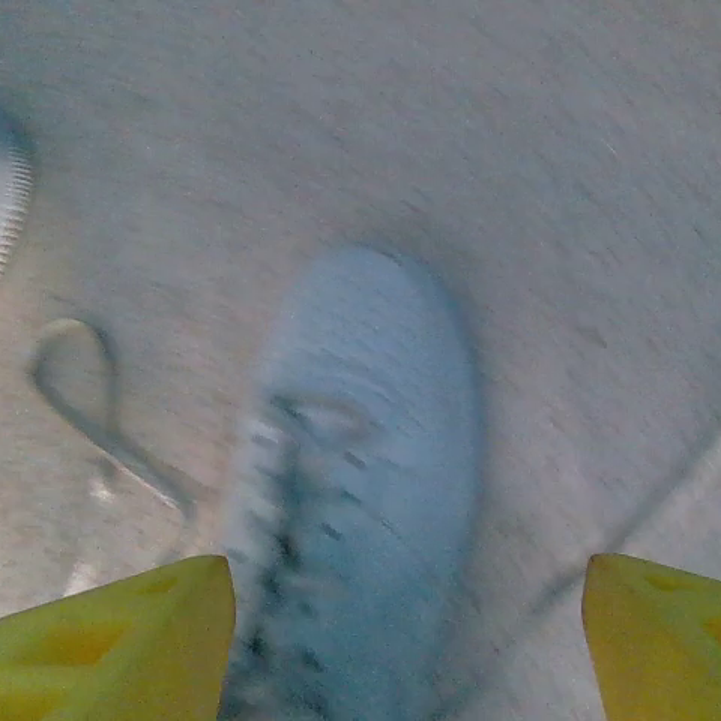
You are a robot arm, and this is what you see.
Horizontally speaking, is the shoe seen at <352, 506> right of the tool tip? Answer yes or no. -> No.
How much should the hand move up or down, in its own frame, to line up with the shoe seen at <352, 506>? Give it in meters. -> 0.054m down.
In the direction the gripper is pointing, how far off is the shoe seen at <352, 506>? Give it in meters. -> 0.084m.
